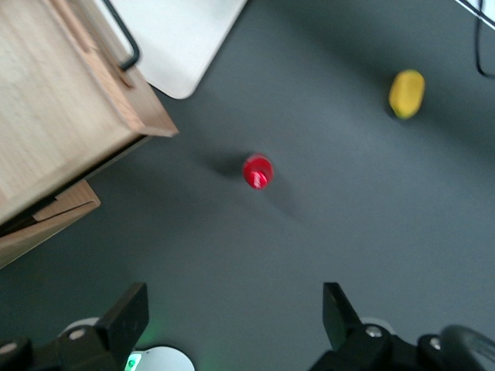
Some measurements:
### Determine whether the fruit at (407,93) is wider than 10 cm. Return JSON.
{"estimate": false}

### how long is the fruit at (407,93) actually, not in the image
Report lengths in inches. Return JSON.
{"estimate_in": 3.5}

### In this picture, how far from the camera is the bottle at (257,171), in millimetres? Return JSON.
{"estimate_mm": 455}

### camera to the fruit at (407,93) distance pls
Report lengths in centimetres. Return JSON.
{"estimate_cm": 55.5}

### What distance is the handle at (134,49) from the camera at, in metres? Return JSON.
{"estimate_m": 0.340}

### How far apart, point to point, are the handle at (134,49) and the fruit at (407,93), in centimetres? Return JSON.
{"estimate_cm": 47.9}

